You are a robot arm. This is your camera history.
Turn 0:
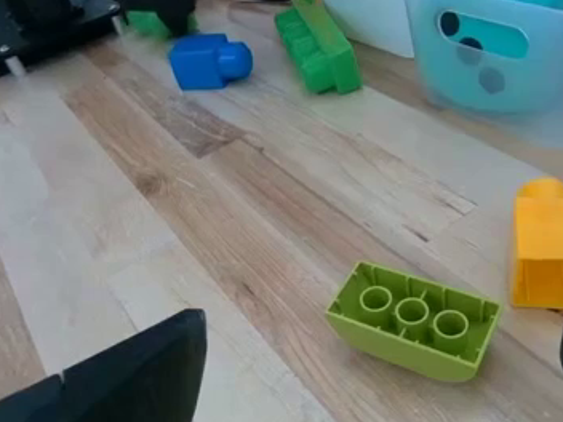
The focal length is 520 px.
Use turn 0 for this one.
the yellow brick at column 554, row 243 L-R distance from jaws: 75 mm to the right
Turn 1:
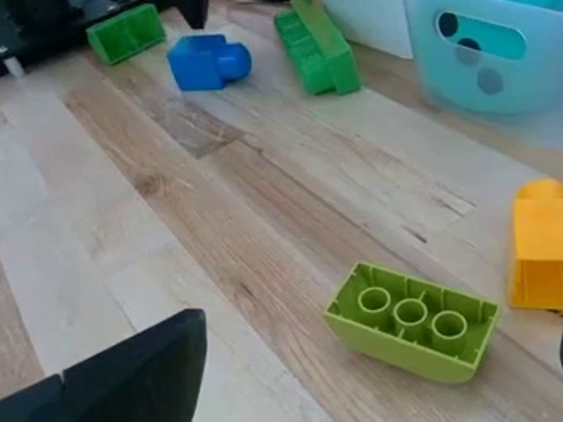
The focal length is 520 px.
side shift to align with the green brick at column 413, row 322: 19 mm to the right
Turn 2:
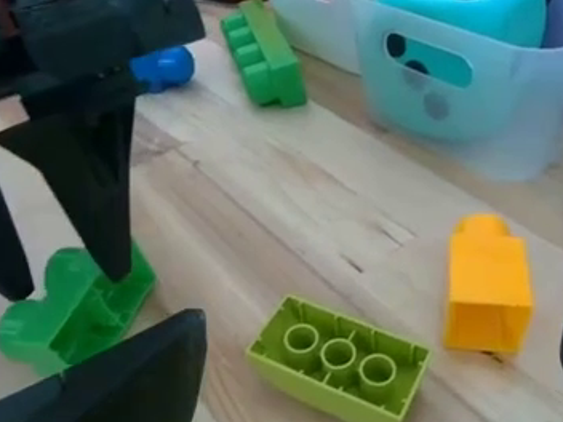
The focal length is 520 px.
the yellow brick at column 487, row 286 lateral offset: 46 mm to the right
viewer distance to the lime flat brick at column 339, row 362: 202 mm
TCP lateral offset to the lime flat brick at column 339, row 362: 11 mm to the left
